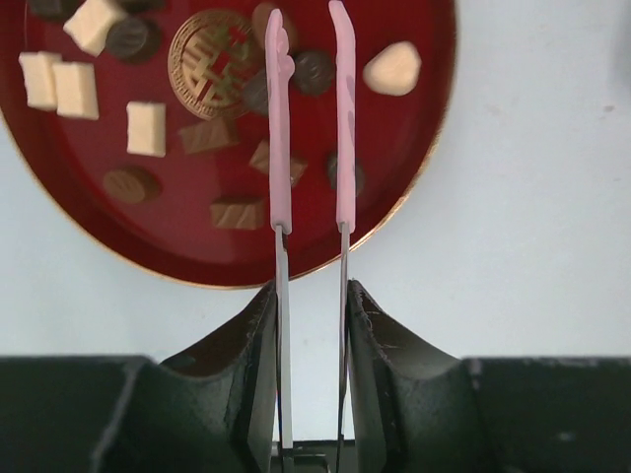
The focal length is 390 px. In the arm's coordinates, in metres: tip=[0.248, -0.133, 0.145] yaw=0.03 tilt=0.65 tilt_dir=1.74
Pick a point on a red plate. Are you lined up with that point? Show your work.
Red plate: at (168, 236)
Spot straight below the gripper: (336, 220)
Gap right in the image ≈ -0.129 m
Gap up in the image ≈ -0.014 m
Image right, in the arm's axes = (cos(yaw), sin(yaw)) = (cos(0.03), sin(0.03)) = (1.000, 0.030)
Image up, in the arm's axes = (-sin(yaw), cos(yaw)) = (-0.030, 1.000)
Move = gap right × image right + gap up × image up = -0.129 × (1.000, 0.030) + (-0.014) × (-0.030, 1.000) = (-0.129, -0.018) m
Goal = tip + move = (0.248, -0.133) + (-0.129, -0.018) = (0.119, -0.151) m
Length of the move = √((-0.129)² + (-0.018)²) = 0.130 m
Lined up (within 0.02 m)? 0.130 ≥ 0.02, so no
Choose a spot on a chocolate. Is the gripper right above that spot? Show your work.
Chocolate: at (134, 38)
Spot straight below the gripper: (336, 220)
Gap right in the image ≈ -0.128 m
Gap up in the image ≈ 0.121 m
Image right, in the arm's axes = (cos(yaw), sin(yaw)) = (cos(0.03), sin(0.03)) = (1.000, 0.030)
Image up, in the arm's axes = (-sin(yaw), cos(yaw)) = (-0.030, 1.000)
Move = gap right × image right + gap up × image up = -0.128 × (1.000, 0.030) + 0.121 × (-0.030, 1.000) = (-0.132, 0.117) m
Goal = tip + move = (0.248, -0.133) + (-0.132, 0.117) = (0.116, -0.016) m
Length of the move = √((-0.132)² + 0.117²) = 0.176 m
Lined up (within 0.02 m)? 0.176 ≥ 0.02, so no
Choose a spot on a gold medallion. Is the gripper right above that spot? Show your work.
Gold medallion: at (215, 54)
Spot straight below the gripper: (336, 220)
Gap right in the image ≈ -0.081 m
Gap up in the image ≈ 0.112 m
Image right, in the arm's axes = (cos(yaw), sin(yaw)) = (cos(0.03), sin(0.03)) = (1.000, 0.030)
Image up, in the arm's axes = (-sin(yaw), cos(yaw)) = (-0.030, 1.000)
Move = gap right × image right + gap up × image up = -0.081 × (1.000, 0.030) + 0.112 × (-0.030, 1.000) = (-0.084, 0.110) m
Goal = tip + move = (0.248, -0.133) + (-0.084, 0.110) = (0.164, -0.023) m
Length of the move = √((-0.084)² + 0.110²) = 0.138 m
Lined up (within 0.02 m)? 0.138 ≥ 0.02, so no
